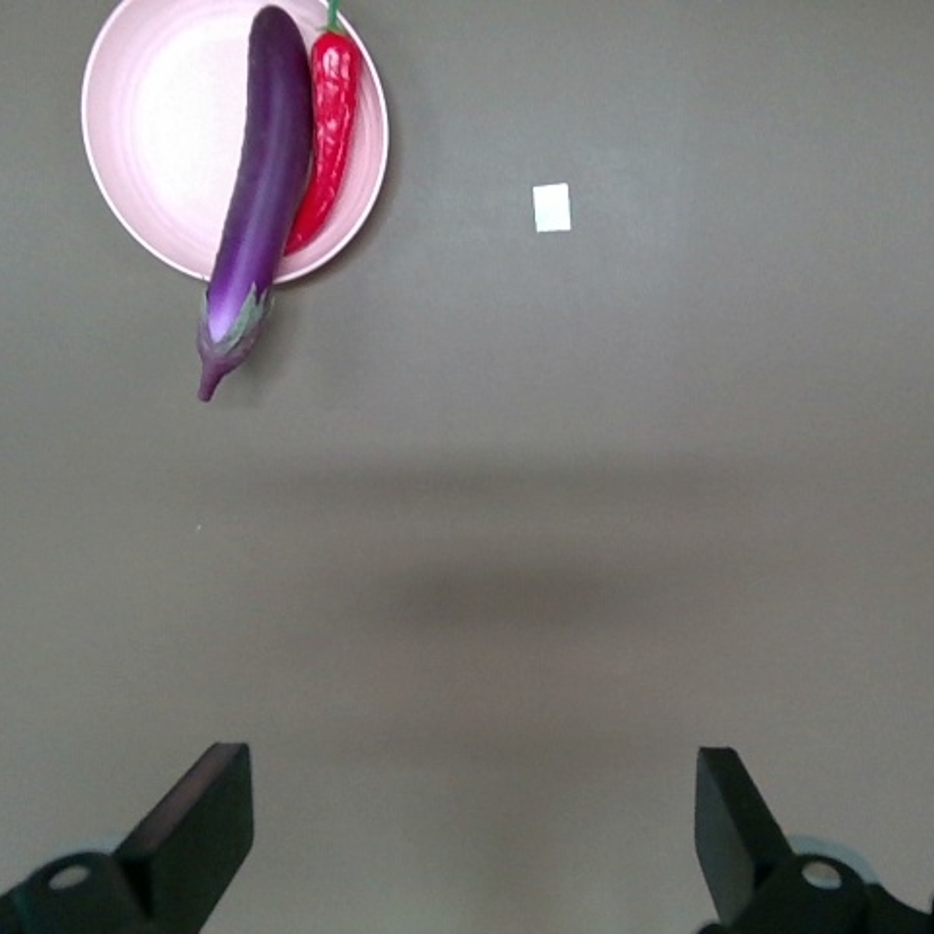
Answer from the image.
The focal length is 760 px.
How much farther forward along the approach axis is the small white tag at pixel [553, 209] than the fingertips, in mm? Approx. 377 millimeters.
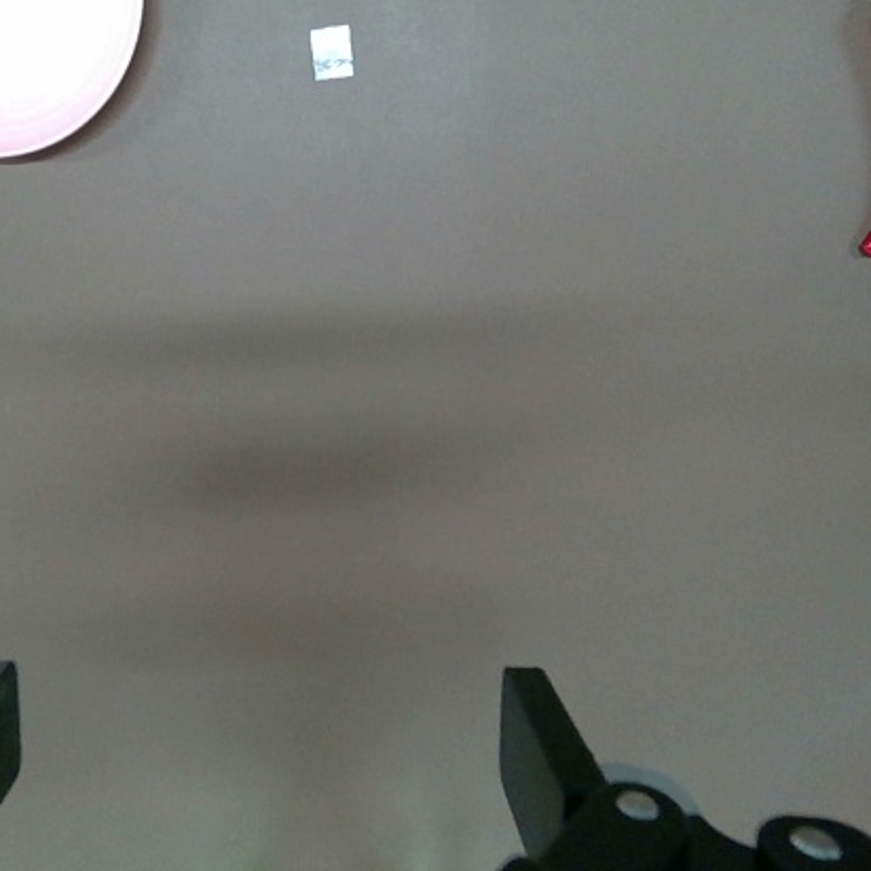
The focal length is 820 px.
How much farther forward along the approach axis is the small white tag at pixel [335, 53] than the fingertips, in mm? Approx. 363 millimeters.
